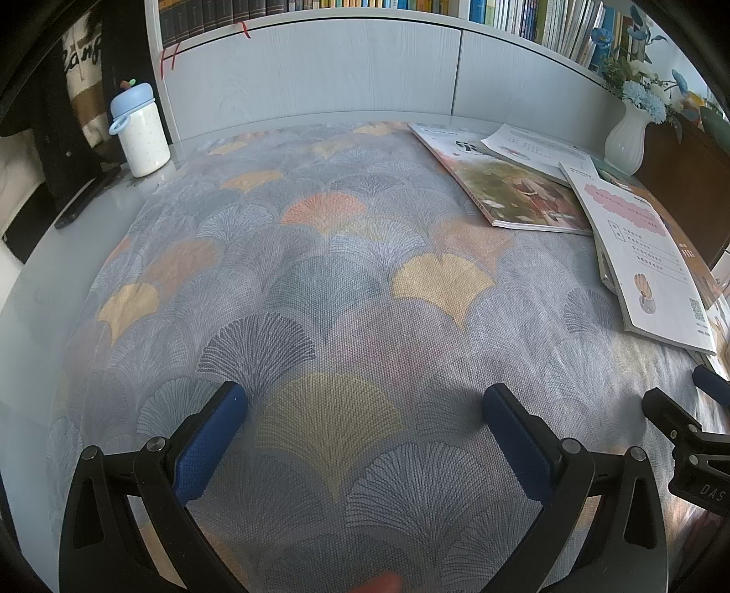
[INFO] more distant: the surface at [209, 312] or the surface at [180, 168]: The surface at [180, 168]
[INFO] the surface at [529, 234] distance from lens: 167 mm
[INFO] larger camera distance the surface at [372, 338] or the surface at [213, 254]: The surface at [213, 254]
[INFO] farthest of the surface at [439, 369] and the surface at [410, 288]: The surface at [410, 288]
